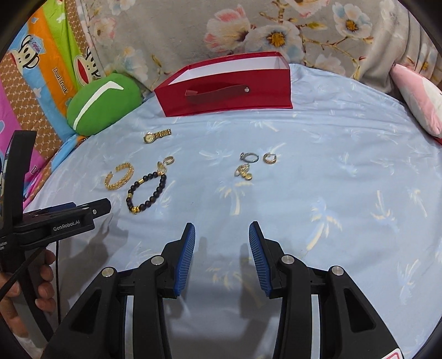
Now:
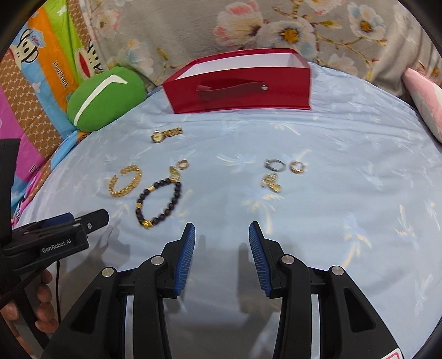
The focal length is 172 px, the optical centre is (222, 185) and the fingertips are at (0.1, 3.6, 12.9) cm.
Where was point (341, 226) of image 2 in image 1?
[309, 208]
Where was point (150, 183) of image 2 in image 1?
[140, 177]
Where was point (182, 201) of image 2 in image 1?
[166, 190]
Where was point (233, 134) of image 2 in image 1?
[215, 133]
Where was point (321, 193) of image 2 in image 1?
[291, 180]
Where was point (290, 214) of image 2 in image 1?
[259, 199]
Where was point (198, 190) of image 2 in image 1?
[180, 181]
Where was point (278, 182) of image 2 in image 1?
[250, 171]
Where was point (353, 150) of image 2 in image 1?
[330, 142]
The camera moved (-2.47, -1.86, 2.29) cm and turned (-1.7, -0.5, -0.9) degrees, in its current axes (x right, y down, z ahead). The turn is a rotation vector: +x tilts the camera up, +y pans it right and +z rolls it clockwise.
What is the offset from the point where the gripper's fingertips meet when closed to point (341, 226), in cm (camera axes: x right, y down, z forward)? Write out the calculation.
Match in image 1: (309, 208)
Lens distortion: too large to triangulate
Depth ≈ 13.0 cm
Right of the camera ≈ 11.2 cm
Down from the camera ≈ 3.8 cm
From the fingertips = (right, down, depth) − fingertips = (11.2, 3.8, 13.0) − (0.1, 3.6, 12.9) = (11.1, 0.2, 0.1) cm
Is that point where the fingertips would close? no
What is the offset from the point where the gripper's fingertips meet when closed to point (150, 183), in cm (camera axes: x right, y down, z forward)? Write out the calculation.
Match in image 1: (140, 177)
Lens distortion: too large to triangulate
Depth ≈ 22.0 cm
Right of the camera ≈ -9.8 cm
Down from the camera ≈ -0.3 cm
From the fingertips = (right, down, depth) − fingertips = (-9.8, -0.3, 22.0) − (0.1, 3.6, 12.9) = (-9.9, -3.9, 9.1) cm
Is that point where the fingertips would close? no
